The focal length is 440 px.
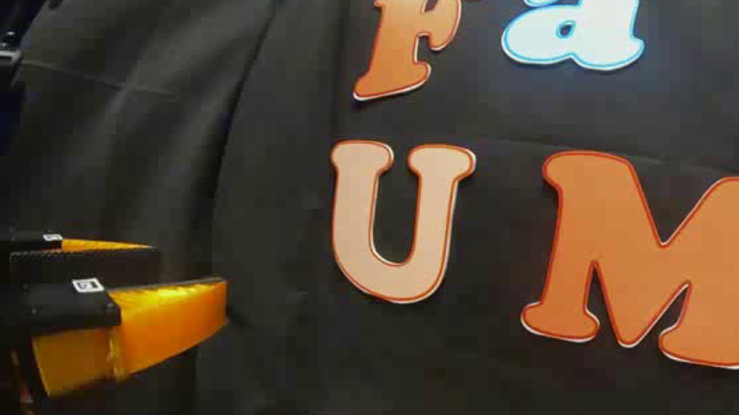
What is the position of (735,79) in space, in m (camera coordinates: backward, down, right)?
(-0.398, -0.230, 0.461)

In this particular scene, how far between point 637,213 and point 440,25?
520 millimetres

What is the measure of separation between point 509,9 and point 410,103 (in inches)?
9.81

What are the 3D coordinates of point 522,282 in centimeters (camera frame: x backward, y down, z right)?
(-56.8, 12.2, 21.6)

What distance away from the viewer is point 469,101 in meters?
0.650

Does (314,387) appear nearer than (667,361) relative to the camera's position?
No

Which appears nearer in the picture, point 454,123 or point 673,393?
point 673,393

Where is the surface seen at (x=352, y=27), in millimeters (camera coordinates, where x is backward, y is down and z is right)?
(-882, -447, -80)

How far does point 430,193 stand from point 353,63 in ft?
1.285

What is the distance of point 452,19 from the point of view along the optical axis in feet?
2.326

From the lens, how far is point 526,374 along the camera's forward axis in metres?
0.567

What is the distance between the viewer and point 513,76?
2.000 ft

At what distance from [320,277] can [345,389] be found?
0.263 meters

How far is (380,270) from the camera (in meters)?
0.740

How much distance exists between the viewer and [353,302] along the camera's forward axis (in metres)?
0.791

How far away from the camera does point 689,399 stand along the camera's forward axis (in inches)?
15.98

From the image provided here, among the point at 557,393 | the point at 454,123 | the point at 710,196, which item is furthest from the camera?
the point at 454,123

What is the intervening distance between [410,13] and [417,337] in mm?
687

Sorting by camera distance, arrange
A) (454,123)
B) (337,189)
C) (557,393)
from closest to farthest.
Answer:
1. (557,393)
2. (454,123)
3. (337,189)

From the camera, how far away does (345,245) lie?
0.797m

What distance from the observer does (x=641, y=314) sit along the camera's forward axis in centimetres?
45.5

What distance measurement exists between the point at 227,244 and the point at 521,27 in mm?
713

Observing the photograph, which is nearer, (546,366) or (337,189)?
(546,366)
